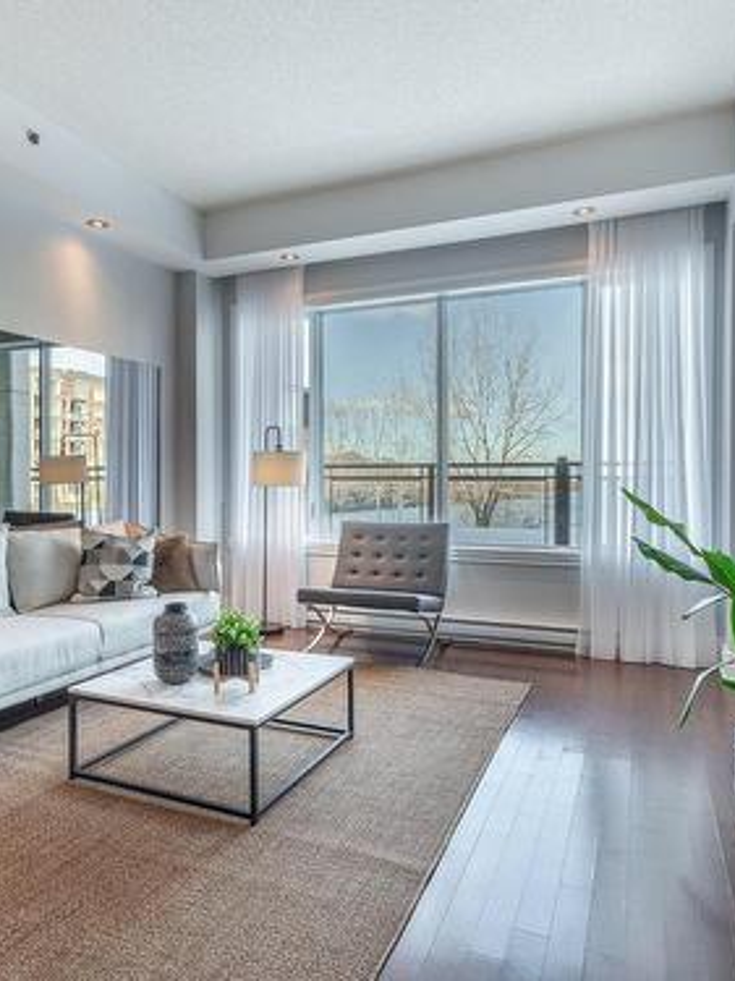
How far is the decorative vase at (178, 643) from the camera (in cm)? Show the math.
Edges: (174, 601), (176, 685)
Physical size ≈ 31.5 cm
Size in the image = sqrt((176 - 174)^2 + (685 - 601)^2) = 84 px
Focal length ≈ 740 px
Distance from the camera = focal length * physical size / size in the image = 740 * 31.5 / 84 = 277.5 cm
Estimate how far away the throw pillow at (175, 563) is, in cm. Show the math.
Edges: (175, 533), (175, 593)
Physical size ≈ 35.0 cm
Size in the image = 593 - 533 = 60 px
Distance from the camera = focal length * physical size / size in the image = 740 * 35.0 / 60 = 431.7 cm
